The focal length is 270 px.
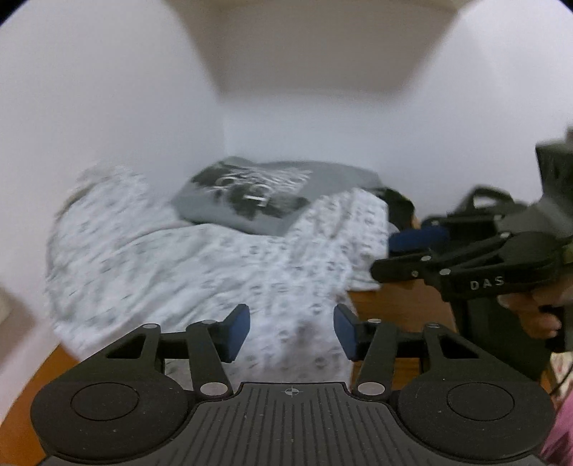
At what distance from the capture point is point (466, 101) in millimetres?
437

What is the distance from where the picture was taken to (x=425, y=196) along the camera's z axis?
574 millimetres

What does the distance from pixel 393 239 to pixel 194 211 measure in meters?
0.295

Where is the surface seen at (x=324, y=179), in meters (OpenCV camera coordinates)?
(0.056, -0.117, 0.465)

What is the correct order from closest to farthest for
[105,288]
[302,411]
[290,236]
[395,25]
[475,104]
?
[302,411] < [105,288] < [290,236] < [395,25] < [475,104]

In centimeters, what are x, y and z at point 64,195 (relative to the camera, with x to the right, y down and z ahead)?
(-27.0, -6.0, 22.9)

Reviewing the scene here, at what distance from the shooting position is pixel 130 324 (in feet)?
0.547

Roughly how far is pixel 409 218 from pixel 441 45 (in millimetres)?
391

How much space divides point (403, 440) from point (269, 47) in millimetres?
643

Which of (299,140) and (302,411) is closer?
(302,411)

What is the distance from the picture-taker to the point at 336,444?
4.1cm

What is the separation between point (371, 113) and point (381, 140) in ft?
0.211

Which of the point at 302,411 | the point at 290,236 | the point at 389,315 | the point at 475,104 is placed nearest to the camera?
the point at 302,411

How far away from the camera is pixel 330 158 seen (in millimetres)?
582

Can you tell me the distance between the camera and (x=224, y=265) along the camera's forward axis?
24.4 centimetres

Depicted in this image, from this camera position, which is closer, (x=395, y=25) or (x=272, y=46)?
(x=395, y=25)

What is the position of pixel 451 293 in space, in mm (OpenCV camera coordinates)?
(90, 27, 134)

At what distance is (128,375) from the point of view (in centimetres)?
5.6

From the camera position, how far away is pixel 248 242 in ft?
0.981

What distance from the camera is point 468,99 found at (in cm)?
43.2

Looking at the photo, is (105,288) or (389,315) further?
(389,315)

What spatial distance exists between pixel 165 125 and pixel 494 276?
0.475 m

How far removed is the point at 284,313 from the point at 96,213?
7.77 inches
